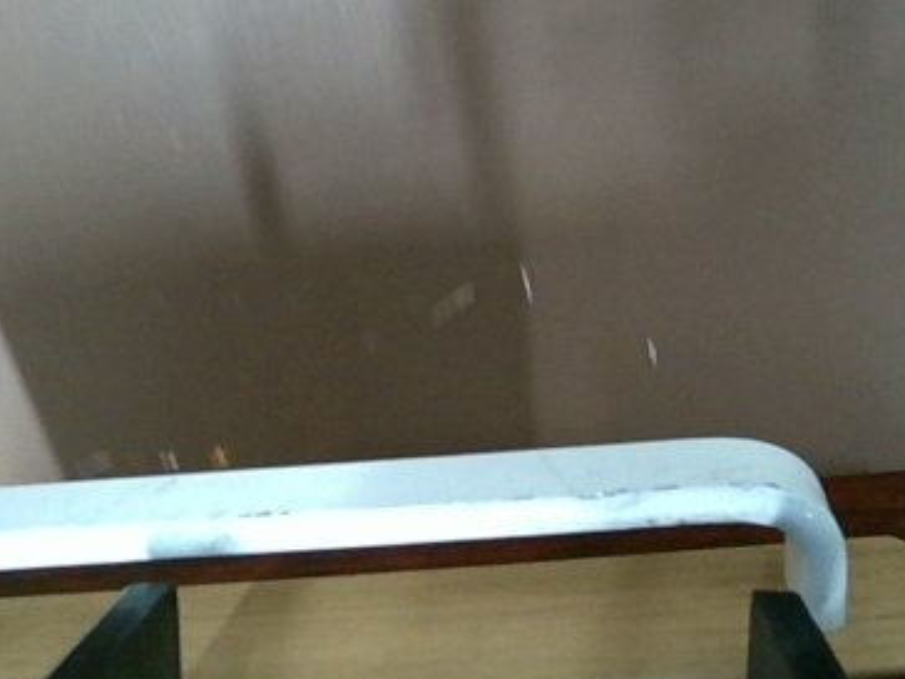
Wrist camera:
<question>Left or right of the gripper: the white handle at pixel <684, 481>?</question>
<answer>right</answer>
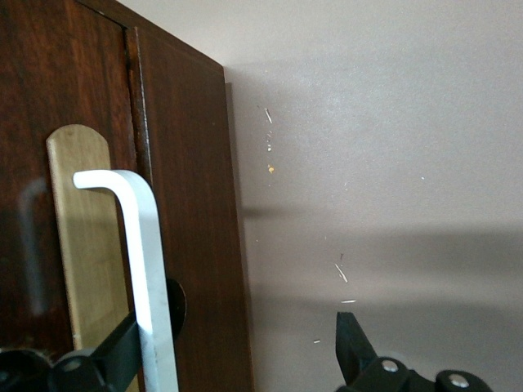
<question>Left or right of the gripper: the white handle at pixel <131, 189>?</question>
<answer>left</answer>
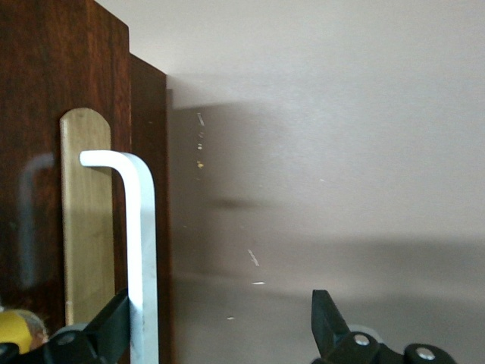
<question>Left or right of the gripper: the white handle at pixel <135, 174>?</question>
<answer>left</answer>
